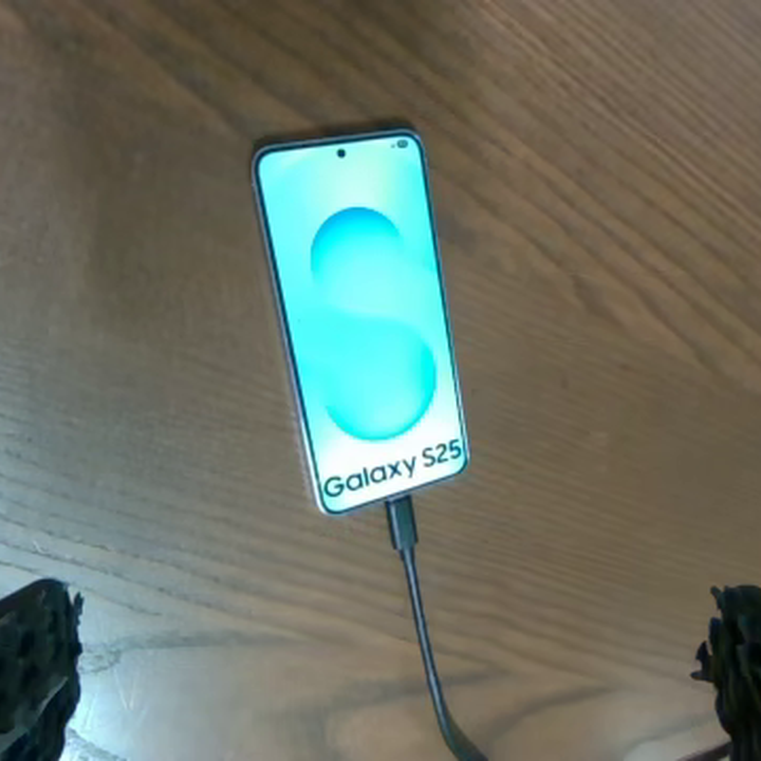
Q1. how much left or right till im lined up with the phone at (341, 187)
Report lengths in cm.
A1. 1.9 cm to the left.

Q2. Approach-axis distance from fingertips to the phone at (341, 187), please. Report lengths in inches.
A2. Around 7.7 in.

